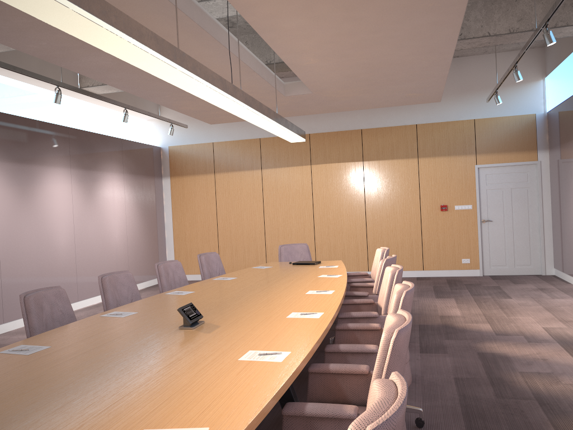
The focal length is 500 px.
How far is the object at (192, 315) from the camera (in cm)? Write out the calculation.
Edges: (177, 309), (203, 323)
Real size ≈ 19.6 cm
Size in pixels = √((203 - 177)² + (323 - 309)²) = 30 px
Distance from the camera = focal length · real size / size in pixels = 500 · 19.6 / 30 = 326.7 cm
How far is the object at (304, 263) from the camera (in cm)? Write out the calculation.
Edges: (291, 262), (321, 262)
Real size ≈ 39.7 cm
Size in pixels = 321 - 291 = 30 px
Distance from the camera = focal length · real size / size in pixels = 500 · 39.7 / 30 = 661.7 cm
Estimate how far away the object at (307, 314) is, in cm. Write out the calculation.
Edges: (300, 314), (317, 313)
Real size ≈ 12.1 cm
Size in pixels = √((317 - 300)² + (314 - 313)²) = 17 px
Distance from the camera = focal length · real size / size in pixels = 500 · 12.1 / 17 = 355.9 cm
